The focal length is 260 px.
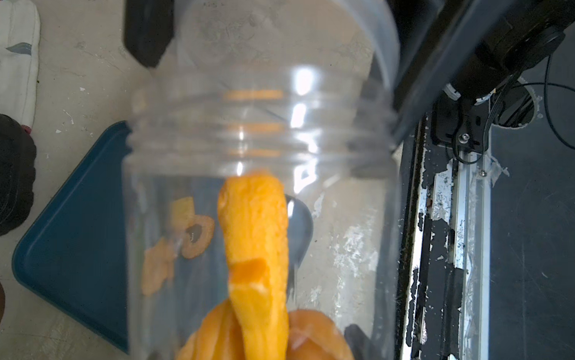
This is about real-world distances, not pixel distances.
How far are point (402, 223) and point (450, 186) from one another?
83 millimetres

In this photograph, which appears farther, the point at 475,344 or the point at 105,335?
the point at 475,344

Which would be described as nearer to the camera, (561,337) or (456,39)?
(456,39)

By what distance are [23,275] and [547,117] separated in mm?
710

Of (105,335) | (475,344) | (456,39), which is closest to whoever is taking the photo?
(456,39)

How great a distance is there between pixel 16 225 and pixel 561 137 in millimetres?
730

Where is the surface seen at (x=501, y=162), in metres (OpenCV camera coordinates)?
(0.287, -0.020, 0.380)

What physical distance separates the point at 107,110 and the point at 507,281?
0.558 m

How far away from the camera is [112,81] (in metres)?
0.381

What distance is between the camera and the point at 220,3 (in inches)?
2.59

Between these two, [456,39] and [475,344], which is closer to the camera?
[456,39]

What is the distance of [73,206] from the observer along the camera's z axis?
0.301 meters

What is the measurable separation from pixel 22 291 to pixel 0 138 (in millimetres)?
167

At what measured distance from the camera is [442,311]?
302 mm

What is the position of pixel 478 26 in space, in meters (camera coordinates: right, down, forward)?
(0.044, -0.033, 0.067)

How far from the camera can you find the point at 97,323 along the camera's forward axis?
0.254 meters

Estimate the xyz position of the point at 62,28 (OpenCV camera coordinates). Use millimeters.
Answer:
(-377, -236, 413)

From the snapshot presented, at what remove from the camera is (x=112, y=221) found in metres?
0.299

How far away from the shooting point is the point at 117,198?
31.0 cm

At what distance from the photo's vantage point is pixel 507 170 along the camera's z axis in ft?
1.233

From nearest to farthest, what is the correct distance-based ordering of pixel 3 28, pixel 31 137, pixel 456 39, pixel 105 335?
pixel 456 39
pixel 105 335
pixel 31 137
pixel 3 28

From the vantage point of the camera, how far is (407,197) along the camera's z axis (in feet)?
1.169

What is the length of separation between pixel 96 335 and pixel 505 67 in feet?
1.814
